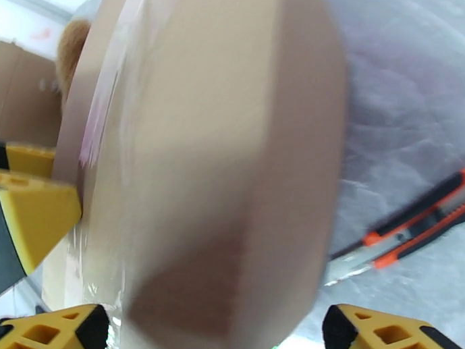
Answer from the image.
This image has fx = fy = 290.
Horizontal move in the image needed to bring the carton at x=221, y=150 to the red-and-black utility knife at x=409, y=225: right.
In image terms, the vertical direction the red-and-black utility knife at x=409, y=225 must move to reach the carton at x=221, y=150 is up.
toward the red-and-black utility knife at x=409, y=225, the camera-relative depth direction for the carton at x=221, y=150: farther
